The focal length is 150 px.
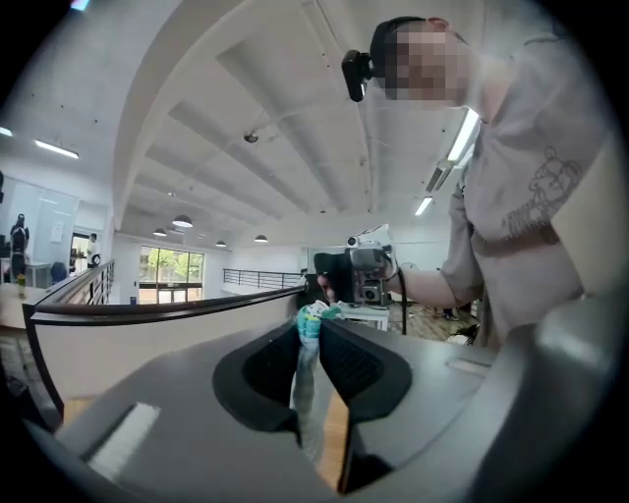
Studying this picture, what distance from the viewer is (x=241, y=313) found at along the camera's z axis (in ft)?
2.286

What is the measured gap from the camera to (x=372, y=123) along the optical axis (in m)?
1.867

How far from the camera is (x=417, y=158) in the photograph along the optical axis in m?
2.459

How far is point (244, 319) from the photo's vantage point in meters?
0.712

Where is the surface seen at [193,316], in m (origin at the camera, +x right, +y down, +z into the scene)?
(-0.472, 0.274, 0.469)

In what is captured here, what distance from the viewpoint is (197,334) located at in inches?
18.71

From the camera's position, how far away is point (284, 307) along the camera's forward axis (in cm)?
104.4

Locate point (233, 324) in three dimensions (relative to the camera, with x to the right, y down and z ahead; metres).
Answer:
(-0.391, 0.384, 0.648)

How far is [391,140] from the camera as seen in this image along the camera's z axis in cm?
219.0

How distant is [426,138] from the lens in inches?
74.19

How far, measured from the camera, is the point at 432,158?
2.299 meters
